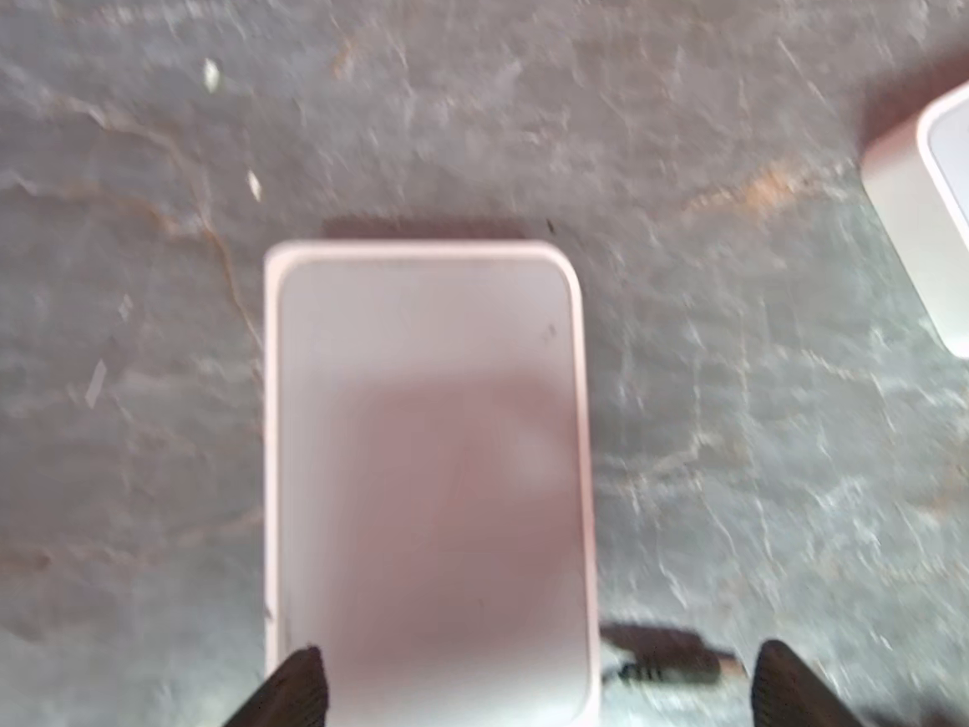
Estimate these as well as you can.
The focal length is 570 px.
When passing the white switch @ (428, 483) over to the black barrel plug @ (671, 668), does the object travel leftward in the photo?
no

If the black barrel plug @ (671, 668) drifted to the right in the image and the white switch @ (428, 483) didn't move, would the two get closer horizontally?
no

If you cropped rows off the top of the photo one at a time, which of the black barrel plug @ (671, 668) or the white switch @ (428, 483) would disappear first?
the white switch

